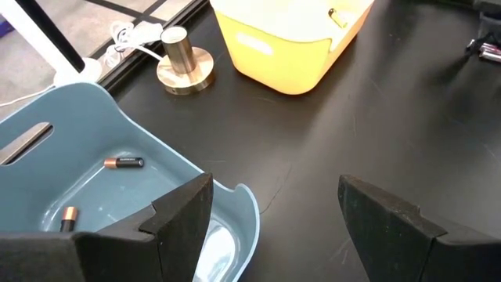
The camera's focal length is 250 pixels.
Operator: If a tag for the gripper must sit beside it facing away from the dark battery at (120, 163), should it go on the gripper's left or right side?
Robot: right
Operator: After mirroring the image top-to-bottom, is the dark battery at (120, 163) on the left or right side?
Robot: left
